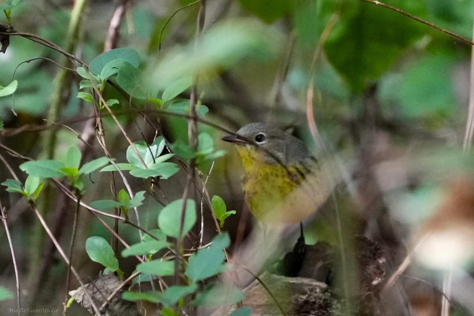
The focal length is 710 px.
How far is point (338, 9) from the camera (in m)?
0.485
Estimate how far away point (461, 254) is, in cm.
48.8
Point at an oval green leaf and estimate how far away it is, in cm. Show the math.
Pixel: (175, 218)
Edge pixels: (161, 230), (195, 204)
Size in the image = √((195 − 161)² + (230 − 204)²) = 43 px
Actual size ≈ 2.0 cm
Depth = focal length × actual size / size in the image = 710 × 2.0 / 43 = 33.0 cm
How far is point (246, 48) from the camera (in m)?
0.307
